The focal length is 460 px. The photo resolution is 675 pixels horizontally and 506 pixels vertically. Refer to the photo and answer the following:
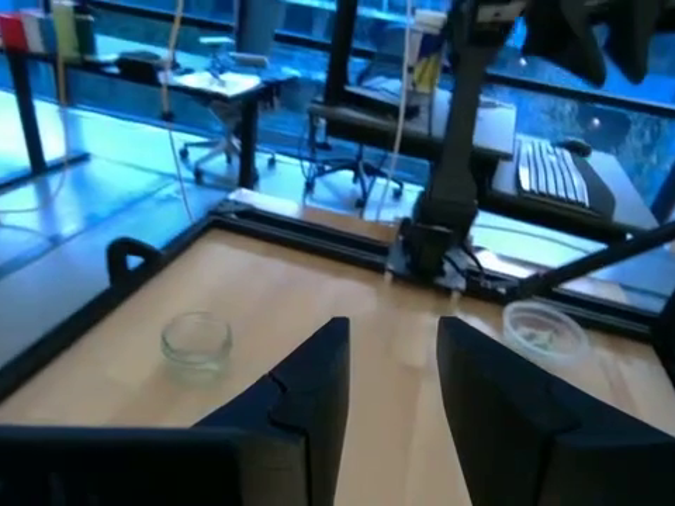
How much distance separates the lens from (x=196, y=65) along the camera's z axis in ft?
7.33

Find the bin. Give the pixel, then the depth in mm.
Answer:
(513, 323), 610 mm

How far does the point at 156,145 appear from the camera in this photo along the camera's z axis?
11.090 ft

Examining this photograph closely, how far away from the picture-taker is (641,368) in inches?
24.90

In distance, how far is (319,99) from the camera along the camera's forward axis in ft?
3.59

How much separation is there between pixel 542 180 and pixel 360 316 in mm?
621

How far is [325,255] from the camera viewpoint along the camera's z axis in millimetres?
758

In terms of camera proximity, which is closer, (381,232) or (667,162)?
(381,232)

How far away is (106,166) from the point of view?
9.719 feet

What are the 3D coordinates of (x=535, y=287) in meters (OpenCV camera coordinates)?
(0.300, 0.052, 0.688)

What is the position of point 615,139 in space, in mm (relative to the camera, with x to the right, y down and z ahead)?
(2028, -827, 3299)

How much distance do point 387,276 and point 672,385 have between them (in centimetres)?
42.0

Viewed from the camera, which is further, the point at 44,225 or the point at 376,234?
the point at 44,225

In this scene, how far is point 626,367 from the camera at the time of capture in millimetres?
627

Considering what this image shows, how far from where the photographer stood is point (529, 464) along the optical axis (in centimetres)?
6.1

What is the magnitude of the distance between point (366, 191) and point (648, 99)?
6.827 ft

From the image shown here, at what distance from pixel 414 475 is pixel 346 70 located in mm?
869

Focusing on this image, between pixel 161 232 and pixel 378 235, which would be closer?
pixel 378 235
